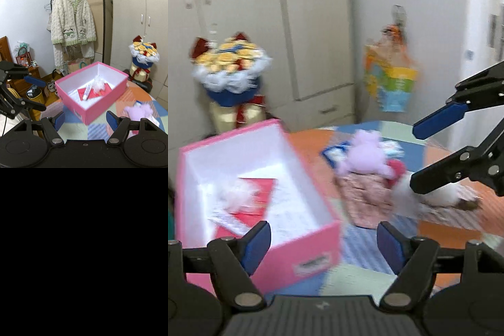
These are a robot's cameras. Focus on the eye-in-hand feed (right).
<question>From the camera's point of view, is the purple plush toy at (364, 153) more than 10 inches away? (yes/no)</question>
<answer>yes</answer>
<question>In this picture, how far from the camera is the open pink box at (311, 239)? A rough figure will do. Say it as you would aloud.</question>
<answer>eleven inches</answer>
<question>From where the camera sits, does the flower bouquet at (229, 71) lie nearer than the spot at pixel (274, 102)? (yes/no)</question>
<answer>yes</answer>
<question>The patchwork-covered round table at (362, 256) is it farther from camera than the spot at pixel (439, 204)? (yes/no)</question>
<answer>no</answer>
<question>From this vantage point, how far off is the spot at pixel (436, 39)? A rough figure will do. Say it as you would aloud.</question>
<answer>thirty-one inches</answer>
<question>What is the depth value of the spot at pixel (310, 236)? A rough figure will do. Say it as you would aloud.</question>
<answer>eleven inches</answer>
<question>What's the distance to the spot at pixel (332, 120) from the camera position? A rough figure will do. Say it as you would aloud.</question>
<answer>fifty-five inches</answer>
